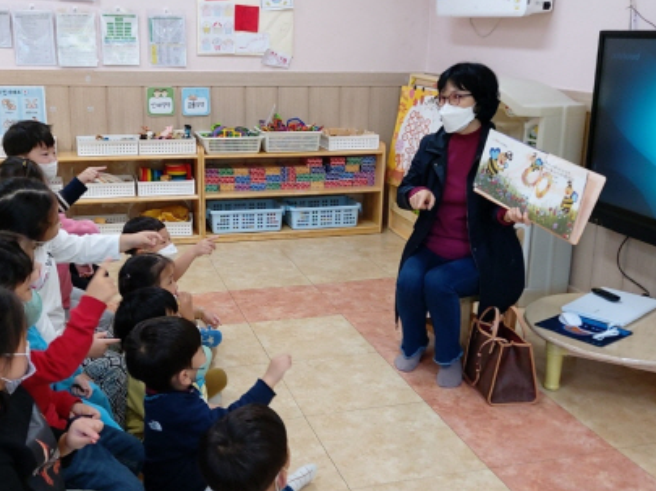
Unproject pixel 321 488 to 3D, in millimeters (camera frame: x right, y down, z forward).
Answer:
(-21, 747, 2303)

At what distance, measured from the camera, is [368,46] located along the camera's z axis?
5224 mm

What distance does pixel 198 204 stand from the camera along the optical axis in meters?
4.88

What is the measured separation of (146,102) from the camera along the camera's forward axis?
4.82m

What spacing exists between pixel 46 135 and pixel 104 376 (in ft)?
4.11

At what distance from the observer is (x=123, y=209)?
16.2ft

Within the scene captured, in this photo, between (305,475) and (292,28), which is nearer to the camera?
(305,475)

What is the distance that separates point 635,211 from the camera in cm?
327

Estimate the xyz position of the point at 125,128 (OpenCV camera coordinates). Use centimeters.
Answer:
(-133, -76, 483)

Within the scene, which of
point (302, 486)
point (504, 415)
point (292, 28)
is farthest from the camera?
point (292, 28)

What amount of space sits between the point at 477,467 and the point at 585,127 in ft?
6.29

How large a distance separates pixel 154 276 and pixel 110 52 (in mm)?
2681

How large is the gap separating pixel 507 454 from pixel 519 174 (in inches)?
40.1

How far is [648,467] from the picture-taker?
249 centimetres

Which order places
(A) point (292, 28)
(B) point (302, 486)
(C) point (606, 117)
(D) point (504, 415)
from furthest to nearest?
(A) point (292, 28), (C) point (606, 117), (D) point (504, 415), (B) point (302, 486)

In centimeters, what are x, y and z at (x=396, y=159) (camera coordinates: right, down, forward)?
(46, -58, 509)

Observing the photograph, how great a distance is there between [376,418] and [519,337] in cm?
66

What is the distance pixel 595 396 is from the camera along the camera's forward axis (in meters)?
2.98

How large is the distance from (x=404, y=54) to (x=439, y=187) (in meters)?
2.47

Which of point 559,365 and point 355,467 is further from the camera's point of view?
point 559,365

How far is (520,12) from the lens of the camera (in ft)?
12.9

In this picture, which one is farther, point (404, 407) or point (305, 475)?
point (404, 407)

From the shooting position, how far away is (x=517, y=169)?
2.84 meters
